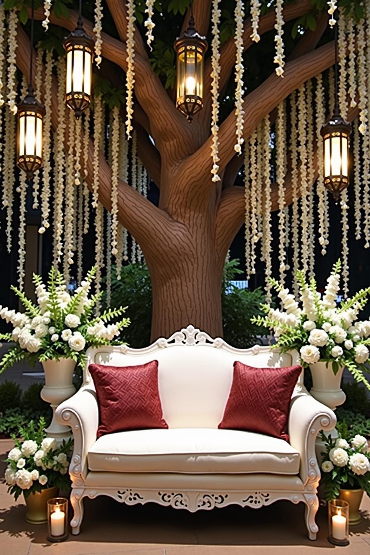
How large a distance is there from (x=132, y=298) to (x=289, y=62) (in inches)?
99.5

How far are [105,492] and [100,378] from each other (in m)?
0.57

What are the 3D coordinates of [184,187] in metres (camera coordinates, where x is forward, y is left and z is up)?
(3.83, 0.00, 0.68)

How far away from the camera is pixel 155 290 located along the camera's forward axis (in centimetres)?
400

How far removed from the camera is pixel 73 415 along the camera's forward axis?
228 cm

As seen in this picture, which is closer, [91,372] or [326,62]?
[91,372]

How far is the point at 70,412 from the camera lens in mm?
2285

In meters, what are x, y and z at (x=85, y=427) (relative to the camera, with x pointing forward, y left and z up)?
(2.34, 0.46, -0.70)

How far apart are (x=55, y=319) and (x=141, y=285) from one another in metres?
2.39

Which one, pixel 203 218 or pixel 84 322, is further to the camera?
pixel 203 218

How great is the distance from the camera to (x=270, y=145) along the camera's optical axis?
14.7ft

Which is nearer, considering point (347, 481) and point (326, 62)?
point (347, 481)

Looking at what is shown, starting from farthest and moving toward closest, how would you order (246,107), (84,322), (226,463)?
(246,107) > (84,322) > (226,463)

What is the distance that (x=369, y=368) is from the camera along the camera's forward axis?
2.80 meters

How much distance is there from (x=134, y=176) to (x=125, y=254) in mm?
723

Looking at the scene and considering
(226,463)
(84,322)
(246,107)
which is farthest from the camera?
(246,107)

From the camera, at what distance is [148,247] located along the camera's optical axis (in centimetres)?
387

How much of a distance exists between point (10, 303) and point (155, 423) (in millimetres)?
9910

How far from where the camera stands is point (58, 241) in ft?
12.9

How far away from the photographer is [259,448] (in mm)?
2299

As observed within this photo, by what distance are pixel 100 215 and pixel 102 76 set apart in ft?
3.87

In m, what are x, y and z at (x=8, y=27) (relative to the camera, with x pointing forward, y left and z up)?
(3.73, 1.31, 1.85)

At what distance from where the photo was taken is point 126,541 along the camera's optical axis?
7.32 feet
